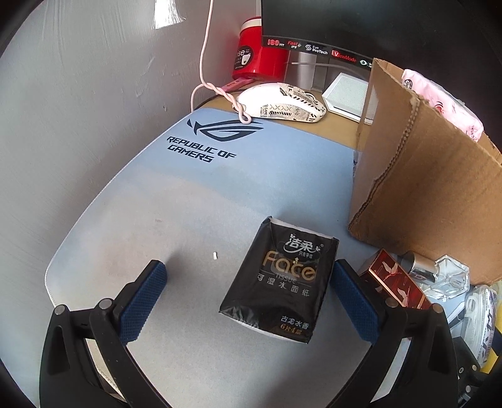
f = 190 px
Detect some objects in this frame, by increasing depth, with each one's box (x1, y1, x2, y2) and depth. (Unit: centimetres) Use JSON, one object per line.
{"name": "red patterned box", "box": [360, 249, 431, 309], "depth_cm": 8.9}
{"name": "black tissue pack", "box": [219, 217, 339, 343], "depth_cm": 9.0}
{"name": "grey mouse pad", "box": [46, 109, 375, 408], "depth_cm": 14.8}
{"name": "white computer mouse", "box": [236, 83, 326, 122], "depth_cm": 20.0}
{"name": "pink cable", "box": [190, 0, 252, 124], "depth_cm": 21.7}
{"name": "red canister", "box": [232, 17, 289, 82], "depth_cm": 27.3}

